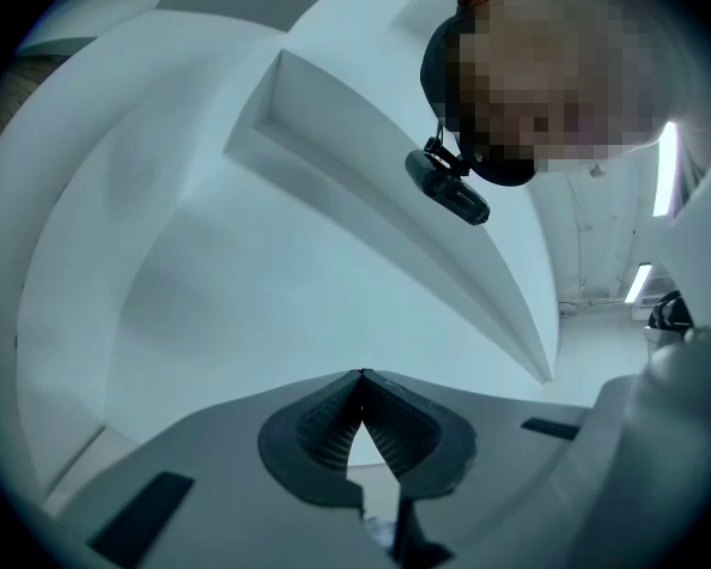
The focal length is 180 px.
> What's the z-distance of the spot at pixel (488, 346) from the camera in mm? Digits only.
697
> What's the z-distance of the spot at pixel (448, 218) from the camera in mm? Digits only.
387
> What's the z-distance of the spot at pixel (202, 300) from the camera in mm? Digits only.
245
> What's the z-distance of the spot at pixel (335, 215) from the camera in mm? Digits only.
371
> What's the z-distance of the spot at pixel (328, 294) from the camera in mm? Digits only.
353
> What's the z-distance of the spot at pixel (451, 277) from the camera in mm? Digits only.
558
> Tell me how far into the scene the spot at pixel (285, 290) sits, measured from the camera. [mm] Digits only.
313
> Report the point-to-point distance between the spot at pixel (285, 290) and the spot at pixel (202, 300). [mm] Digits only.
142
